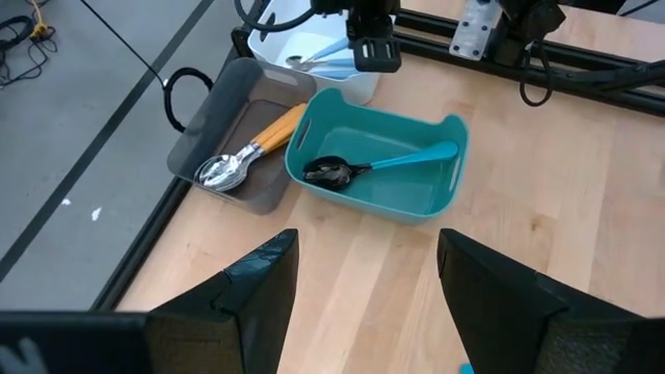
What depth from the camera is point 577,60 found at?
0.504 m

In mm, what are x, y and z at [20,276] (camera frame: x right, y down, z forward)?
(-1311, 361, 1387)

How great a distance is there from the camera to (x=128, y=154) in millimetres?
1573

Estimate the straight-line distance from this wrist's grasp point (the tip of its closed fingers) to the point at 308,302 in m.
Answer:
0.337

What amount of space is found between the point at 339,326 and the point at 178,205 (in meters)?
0.286

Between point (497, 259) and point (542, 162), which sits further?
point (542, 162)

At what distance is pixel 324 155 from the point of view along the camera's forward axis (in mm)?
491

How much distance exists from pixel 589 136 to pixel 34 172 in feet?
6.907

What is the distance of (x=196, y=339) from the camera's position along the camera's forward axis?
0.044 meters

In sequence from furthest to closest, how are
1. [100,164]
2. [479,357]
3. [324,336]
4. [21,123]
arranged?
[21,123] → [100,164] → [324,336] → [479,357]

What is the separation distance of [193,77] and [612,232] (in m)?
1.711

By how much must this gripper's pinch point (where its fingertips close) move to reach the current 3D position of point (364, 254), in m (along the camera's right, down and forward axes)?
(0.027, 0.064, 0.328)

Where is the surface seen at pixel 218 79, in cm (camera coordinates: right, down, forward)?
(-16.4, -15.6, 47.1)

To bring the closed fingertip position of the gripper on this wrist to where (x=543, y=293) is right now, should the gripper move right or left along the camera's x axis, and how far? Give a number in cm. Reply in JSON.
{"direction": "right", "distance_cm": 3.0}

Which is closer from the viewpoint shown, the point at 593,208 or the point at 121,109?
the point at 593,208

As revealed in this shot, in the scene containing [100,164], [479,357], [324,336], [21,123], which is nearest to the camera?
[479,357]

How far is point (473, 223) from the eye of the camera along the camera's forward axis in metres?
0.439

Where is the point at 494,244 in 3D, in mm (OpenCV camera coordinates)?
(202, 69, 425)

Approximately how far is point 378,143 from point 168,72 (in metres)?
1.657

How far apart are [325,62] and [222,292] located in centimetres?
53.7

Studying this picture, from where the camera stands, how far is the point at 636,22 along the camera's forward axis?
1.755 feet

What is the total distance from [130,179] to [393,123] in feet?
4.780

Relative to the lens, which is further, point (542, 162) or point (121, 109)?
point (121, 109)

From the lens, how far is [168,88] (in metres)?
1.311

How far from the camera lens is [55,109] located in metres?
1.722

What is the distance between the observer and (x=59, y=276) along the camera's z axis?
1369 millimetres

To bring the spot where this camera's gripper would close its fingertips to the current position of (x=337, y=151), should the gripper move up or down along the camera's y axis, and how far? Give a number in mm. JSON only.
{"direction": "up", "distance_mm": 76}
